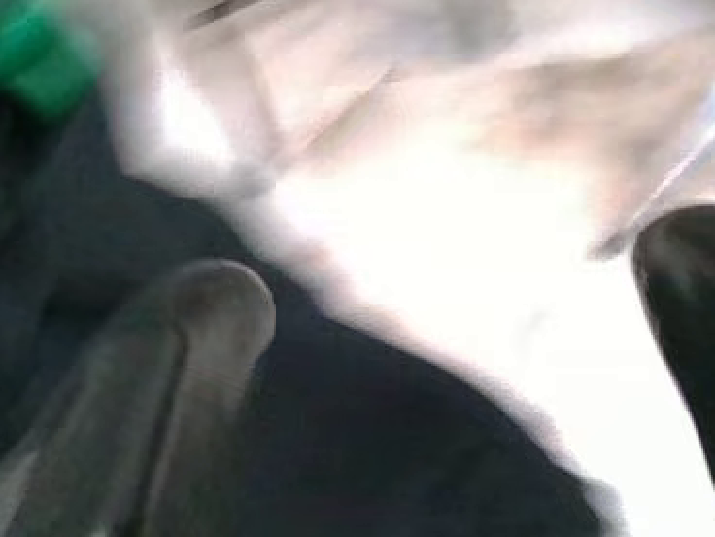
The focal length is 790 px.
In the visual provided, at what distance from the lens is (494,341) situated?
0.93 meters

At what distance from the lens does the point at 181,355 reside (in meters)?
0.07

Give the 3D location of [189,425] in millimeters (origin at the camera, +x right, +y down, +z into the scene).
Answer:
(-14, 13, 67)

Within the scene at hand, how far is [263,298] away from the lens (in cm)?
10.0

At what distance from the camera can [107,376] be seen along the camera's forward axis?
67 millimetres

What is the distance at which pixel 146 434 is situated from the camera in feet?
0.21

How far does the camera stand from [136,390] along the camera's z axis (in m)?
0.07

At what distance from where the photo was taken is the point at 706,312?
83 millimetres

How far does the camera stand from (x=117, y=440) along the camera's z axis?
63mm

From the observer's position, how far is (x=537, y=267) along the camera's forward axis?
3.247 ft
